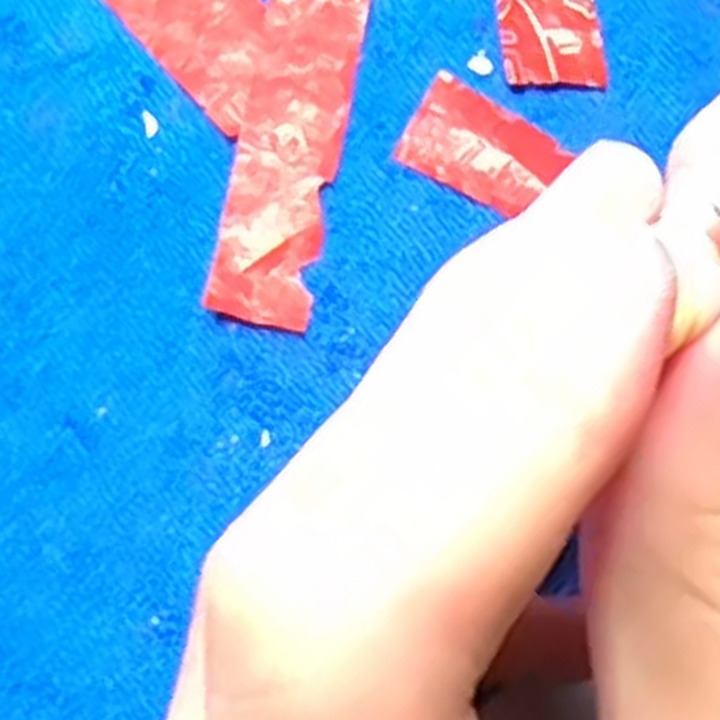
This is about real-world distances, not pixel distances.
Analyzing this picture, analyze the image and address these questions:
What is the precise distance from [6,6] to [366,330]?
7.8 cm

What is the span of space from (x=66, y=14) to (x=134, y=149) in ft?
0.086

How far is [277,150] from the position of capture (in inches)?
6.61

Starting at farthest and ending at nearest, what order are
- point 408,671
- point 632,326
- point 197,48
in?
point 197,48 → point 632,326 → point 408,671

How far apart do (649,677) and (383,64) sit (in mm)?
108

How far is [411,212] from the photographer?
6.62 inches

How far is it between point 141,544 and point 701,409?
0.272ft

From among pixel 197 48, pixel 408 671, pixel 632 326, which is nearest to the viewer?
pixel 408 671

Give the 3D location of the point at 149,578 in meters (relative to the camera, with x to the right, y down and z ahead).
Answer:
(-0.029, 0.031, 0.152)

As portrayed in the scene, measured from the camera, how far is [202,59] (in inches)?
6.85

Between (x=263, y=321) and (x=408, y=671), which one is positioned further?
(x=263, y=321)

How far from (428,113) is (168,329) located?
2.07 inches

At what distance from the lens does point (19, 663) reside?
5.84 inches

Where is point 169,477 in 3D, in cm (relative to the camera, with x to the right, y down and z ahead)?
(-2.7, 1.7, 15.6)

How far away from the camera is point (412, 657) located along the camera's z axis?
0.067m

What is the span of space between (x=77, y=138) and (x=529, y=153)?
0.229 feet

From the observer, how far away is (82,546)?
0.153 meters

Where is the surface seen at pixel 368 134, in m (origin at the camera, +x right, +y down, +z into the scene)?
(0.001, -0.035, 0.171)

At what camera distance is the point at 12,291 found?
6.42 inches

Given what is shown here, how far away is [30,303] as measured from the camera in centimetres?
16.2

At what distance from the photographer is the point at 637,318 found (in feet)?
0.288

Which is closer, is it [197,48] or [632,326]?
[632,326]

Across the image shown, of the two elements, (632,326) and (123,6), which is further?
(123,6)
